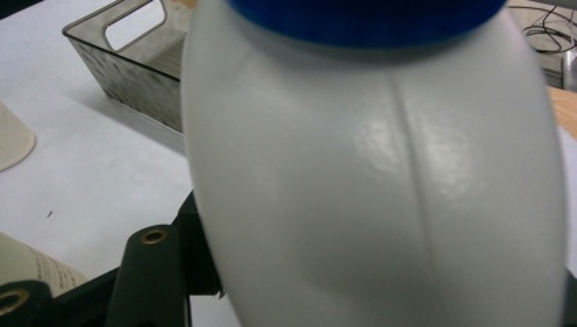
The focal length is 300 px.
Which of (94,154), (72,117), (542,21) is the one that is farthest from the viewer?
(542,21)

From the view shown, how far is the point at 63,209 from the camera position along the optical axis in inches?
9.72

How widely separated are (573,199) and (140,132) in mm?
397

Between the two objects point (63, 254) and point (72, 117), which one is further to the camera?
point (72, 117)

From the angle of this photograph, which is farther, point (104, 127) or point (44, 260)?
point (104, 127)

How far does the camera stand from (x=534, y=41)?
145.4 centimetres

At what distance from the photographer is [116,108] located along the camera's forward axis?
318 millimetres

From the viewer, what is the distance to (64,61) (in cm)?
36.7

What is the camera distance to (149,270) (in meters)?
0.059

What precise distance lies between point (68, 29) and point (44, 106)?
0.100 m

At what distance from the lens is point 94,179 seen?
0.867ft

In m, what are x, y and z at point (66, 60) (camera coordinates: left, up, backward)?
(0.279, 0.129, -0.369)

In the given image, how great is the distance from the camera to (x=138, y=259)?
0.202ft

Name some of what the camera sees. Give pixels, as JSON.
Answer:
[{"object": "label", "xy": [30, 273]}]

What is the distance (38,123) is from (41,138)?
0.024 m

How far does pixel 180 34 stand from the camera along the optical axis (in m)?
0.352

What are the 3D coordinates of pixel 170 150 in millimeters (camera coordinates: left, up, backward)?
(112, 12, -283)

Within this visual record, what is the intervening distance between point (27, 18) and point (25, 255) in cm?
44.7
